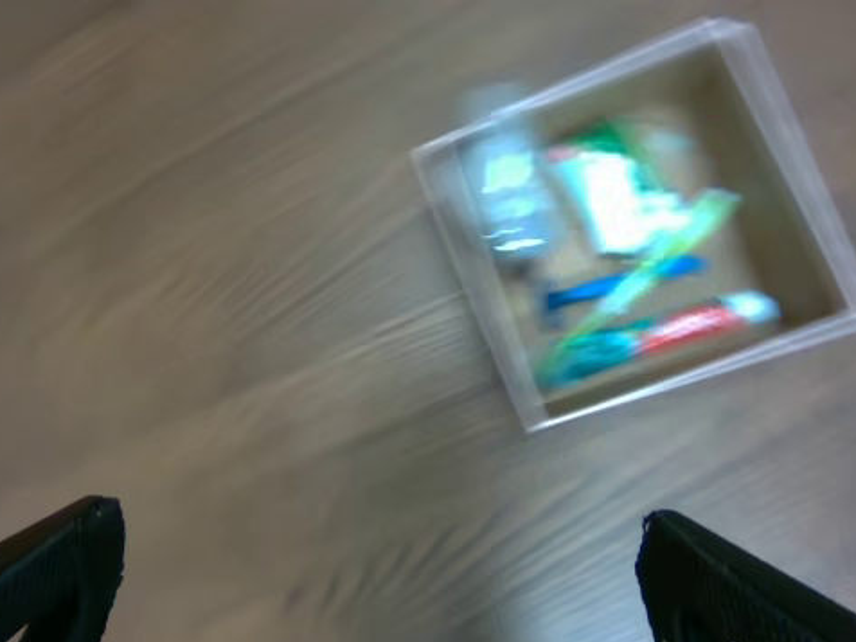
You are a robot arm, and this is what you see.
1. Is the box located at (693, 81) still farther away than 50 centimetres along the line the tool tip is pointing?
no
2. Which way should the end effector shift to line up with the box, left or right?
right
